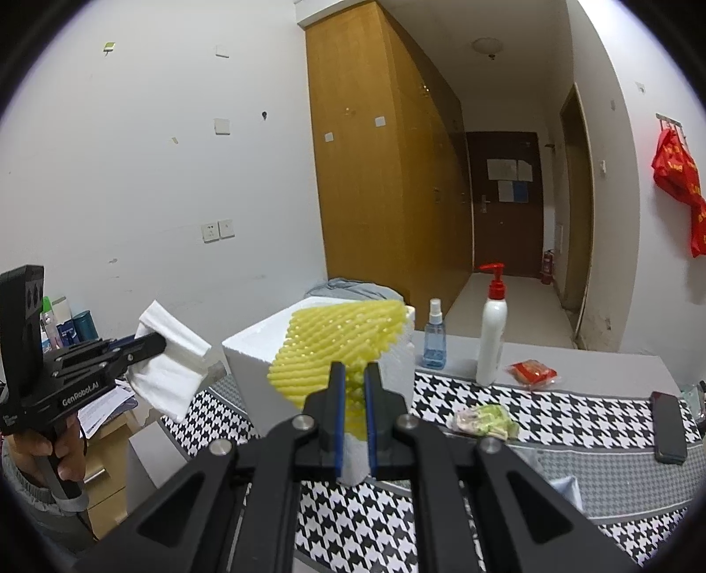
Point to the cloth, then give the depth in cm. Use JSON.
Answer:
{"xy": [170, 359], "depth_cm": 18.1}

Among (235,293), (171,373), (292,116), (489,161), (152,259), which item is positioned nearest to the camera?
(171,373)

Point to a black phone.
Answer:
[668,428]

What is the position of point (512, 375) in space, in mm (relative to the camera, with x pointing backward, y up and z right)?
(-410, -136, 283)

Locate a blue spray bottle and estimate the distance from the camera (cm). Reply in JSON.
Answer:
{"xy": [434, 337], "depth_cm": 46.0}

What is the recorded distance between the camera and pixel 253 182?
1239mm

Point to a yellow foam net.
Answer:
(336, 344)

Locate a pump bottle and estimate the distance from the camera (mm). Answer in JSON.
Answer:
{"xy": [491, 340], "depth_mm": 371}

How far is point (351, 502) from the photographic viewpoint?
0.239 m

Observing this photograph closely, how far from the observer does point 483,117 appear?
111.42 inches

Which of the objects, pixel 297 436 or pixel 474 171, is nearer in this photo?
pixel 297 436

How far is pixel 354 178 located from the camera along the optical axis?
1.501 metres

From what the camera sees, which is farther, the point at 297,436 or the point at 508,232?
the point at 508,232

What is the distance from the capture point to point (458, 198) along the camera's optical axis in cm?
266.4

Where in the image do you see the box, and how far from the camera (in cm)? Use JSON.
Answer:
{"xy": [252, 357], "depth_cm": 25.6}

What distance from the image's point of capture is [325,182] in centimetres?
161.6

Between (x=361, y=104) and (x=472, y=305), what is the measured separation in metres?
2.147

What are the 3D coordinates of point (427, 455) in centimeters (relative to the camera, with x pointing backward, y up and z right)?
(-6.3, -4.3, 2.0)

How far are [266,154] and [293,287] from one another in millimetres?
796

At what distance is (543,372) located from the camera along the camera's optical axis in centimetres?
35.7

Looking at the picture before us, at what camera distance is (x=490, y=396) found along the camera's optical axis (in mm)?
374

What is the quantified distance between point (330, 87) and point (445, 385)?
178.8 centimetres

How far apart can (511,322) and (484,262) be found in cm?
169.6
